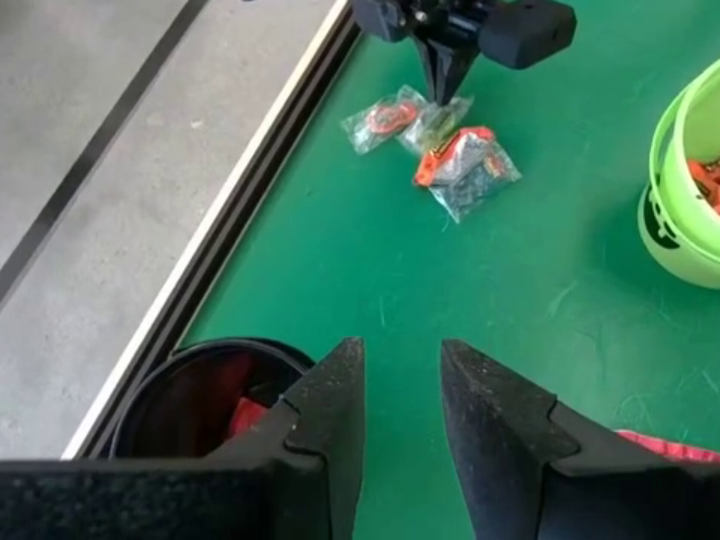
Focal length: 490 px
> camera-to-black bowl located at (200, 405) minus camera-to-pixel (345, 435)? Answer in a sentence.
The extra depth of the black bowl located at (200, 405) over pixel (345, 435) is 11.5 inches.
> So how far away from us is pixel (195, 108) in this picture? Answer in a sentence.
The z-distance from the camera to pixel (195, 108) is 60.5 inches.
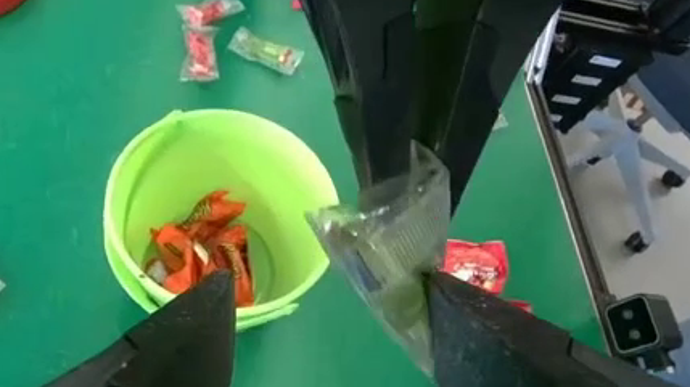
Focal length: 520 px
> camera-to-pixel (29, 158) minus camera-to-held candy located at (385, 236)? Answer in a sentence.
The extra depth of pixel (29, 158) over the held candy located at (385, 236) is 12.1 inches.
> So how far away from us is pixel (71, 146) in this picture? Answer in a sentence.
The z-distance from the camera to pixel (71, 146) is 16.8 inches.
